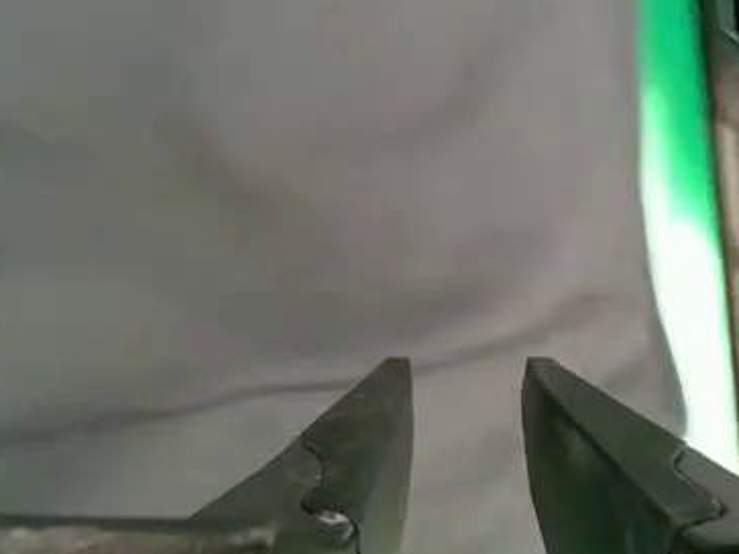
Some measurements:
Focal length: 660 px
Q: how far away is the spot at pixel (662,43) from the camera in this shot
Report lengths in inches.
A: The z-distance from the camera to the spot at pixel (662,43) is 8.1 inches.
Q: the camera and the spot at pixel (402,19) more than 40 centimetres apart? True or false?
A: False.
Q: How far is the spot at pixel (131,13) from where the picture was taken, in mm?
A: Along the camera's viewing axis, the spot at pixel (131,13) is 157 millimetres out.
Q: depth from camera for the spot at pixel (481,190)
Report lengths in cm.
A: The camera is separated from the spot at pixel (481,190) by 18.2 centimetres.
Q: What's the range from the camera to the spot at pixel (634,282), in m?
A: Looking through the camera, the spot at pixel (634,282) is about 0.196 metres away.
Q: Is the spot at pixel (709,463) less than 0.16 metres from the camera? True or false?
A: True.
